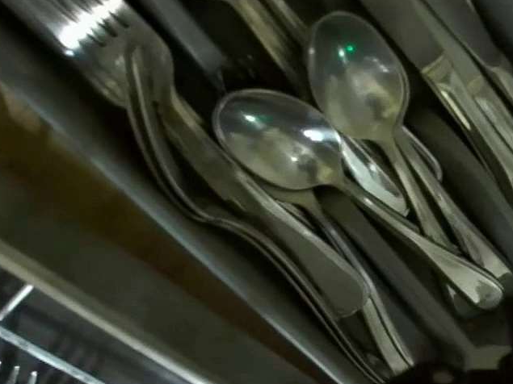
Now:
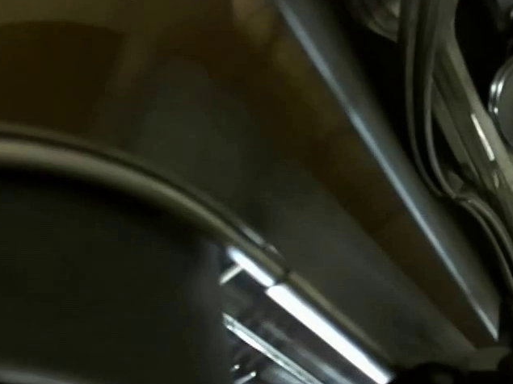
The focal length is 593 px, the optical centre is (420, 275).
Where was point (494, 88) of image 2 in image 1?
[216, 128]
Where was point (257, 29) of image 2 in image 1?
[27, 120]
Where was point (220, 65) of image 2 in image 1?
[1, 151]
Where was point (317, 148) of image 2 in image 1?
[103, 209]
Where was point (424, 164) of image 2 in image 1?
[173, 194]
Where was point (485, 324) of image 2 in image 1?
[274, 330]
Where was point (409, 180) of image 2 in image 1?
[159, 207]
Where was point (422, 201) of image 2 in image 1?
[178, 224]
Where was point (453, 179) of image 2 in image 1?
[215, 210]
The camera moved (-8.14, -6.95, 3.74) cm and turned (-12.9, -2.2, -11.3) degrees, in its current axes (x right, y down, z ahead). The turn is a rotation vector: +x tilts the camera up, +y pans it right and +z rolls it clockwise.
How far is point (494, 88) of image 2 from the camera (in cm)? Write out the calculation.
Same point in image 1: (216, 128)
Lens distortion: small
Corrected for the turn = (216, 128) rotated by (12.9, 2.2, 11.3) degrees = (272, -61)
Shift in x = 272 − 494 = -222 px
Pixels from centre = 272 − 420 = -148 px
Depth = (focal length × move right − pixels from centre × move ahead) / shift = (593 × (-8.14) − (-148) × 3.74) / (-222) = (-4827.02 − (-553.52)) / (-222) = -4273.5 / (-222) = 19.2 cm
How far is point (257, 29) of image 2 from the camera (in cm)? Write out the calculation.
Same point in image 1: (27, 120)
Lens distortion: small
Corrected for the turn = (27, 120) rotated by (12.9, 2.2, 11.3) degrees = (74, -109)
Shift in x = 74 − 257 = -183 px
Pixels from centre = 74 − 420 = -346 px
Depth = (focal length × move right − pixels from centre × move ahead) / shift = (593 × (-8.14) − (-346) × 3.74) / (-183) = (-4827.02 − (-1294.04)) / (-183) = -3532.98 / (-183) = 19.3 cm
